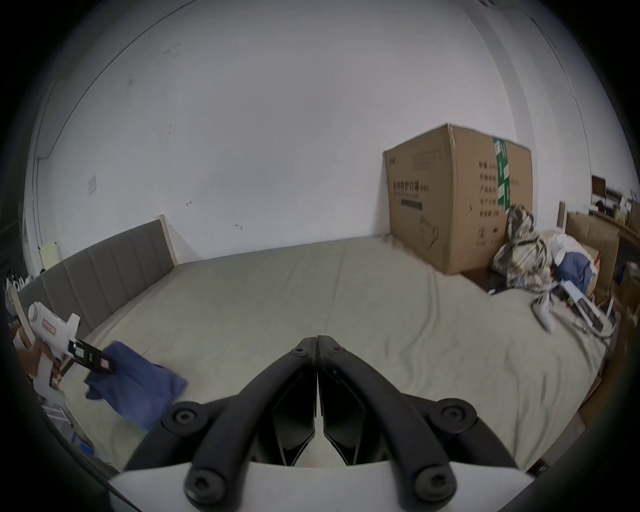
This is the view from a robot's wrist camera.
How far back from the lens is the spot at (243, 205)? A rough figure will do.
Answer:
1062 millimeters, roughly.
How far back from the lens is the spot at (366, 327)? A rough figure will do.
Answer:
415 millimeters, roughly.
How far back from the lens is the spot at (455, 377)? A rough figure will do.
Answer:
239 millimeters, roughly.
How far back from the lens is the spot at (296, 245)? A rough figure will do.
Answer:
1120 millimeters, roughly.
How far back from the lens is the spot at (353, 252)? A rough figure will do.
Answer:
889 millimeters, roughly.
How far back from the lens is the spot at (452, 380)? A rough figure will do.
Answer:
235 millimeters, roughly.
